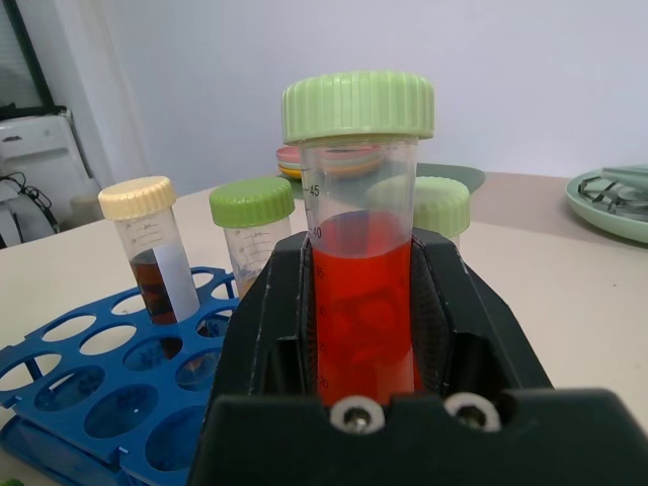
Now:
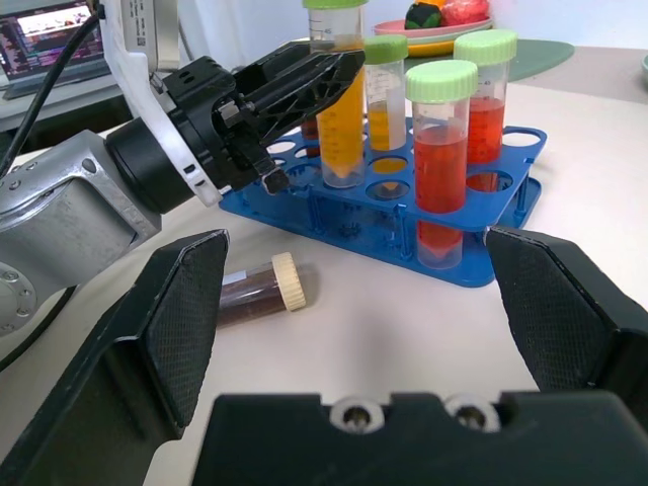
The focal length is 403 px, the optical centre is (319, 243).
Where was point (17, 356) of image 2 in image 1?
out of view
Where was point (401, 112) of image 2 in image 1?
hidden
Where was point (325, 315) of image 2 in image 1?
out of view
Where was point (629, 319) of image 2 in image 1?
on the gripper
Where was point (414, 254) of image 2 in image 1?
out of view
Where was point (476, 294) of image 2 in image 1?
out of view
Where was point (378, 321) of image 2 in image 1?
out of view
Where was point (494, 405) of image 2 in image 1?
on the gripper
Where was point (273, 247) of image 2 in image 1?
out of view
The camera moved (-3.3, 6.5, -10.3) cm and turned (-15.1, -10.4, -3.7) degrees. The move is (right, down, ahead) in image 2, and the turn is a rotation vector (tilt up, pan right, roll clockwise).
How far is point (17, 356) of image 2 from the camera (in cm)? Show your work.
Same point in image 1: out of view, so can't triangulate
Depth ≈ 21.8 cm
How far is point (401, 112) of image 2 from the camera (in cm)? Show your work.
Same point in image 1: hidden, so can't triangulate
Depth ≈ 28.0 cm
